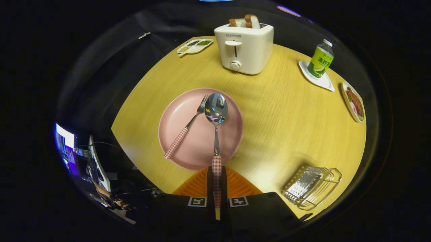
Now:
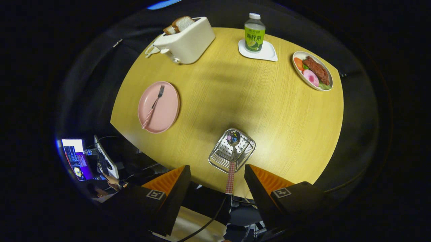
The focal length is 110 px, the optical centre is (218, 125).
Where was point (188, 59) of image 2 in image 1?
[253, 68]
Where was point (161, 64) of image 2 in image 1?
[201, 67]
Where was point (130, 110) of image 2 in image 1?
[142, 121]
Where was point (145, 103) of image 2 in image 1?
[173, 117]
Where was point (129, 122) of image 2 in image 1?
[138, 138]
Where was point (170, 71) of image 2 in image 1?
[218, 78]
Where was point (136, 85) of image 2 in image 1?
[158, 88]
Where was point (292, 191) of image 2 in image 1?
on the gripper
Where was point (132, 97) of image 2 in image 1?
[149, 103]
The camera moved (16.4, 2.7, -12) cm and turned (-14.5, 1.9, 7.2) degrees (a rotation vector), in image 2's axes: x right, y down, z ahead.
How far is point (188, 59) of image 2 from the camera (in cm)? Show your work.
Match in image 1: (253, 68)
Lens distortion: too large to triangulate
Depth ≈ 31.2 cm
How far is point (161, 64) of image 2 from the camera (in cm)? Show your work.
Match in image 1: (201, 67)
Lens distortion: too large to triangulate
Depth ≈ 38.8 cm
